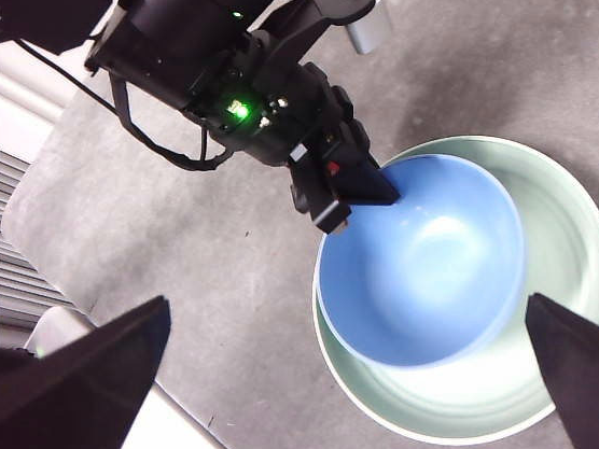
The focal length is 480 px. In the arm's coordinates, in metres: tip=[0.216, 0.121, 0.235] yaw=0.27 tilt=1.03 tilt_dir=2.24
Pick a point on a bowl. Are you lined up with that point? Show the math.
Bowl: at (426, 261)
Going straight down, the gripper lands at: (537, 407)
Offset right in the picture ≈ -0.059 m
Offset up in the picture ≈ 0.099 m
Picture right, in the arm's axes = (cos(yaw), sin(yaw)) = (cos(0.27), sin(0.27)) = (0.964, 0.267)
Picture up, in the arm's axes = (-sin(yaw), cos(yaw)) = (-0.267, 0.964)
Move = offset right × picture right + offset up × picture up = -0.059 × (0.964, 0.267) + 0.099 × (-0.267, 0.964) = (-0.083, 0.080) m
Goal = tip + move = (0.216, 0.121) + (-0.083, 0.080) = (0.133, 0.201) m
Length of the move = √((-0.083)² + 0.080²) = 0.115 m
Lined up (within 0.02 m)? 0.115 ≥ 0.02, so no
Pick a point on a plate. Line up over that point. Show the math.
Plate: at (566, 249)
Going straight down, the gripper lands at: (537, 407)
Offset right in the picture ≈ 0.032 m
Offset up in the picture ≈ 0.092 m
Picture right, in the arm's axes = (cos(yaw), sin(yaw)) = (cos(0.27), sin(0.27)) = (0.964, 0.267)
Picture up, in the arm's axes = (-sin(yaw), cos(yaw)) = (-0.267, 0.964)
Move = offset right × picture right + offset up × picture up = 0.032 × (0.964, 0.267) + 0.092 × (-0.267, 0.964) = (0.006, 0.097) m
Goal = tip + move = (0.216, 0.121) + (0.006, 0.097) = (0.222, 0.218) m
Length of the move = √(0.006² + 0.097²) = 0.097 m
Already lined up (within 0.02 m)? 0.097 ≥ 0.02, so no
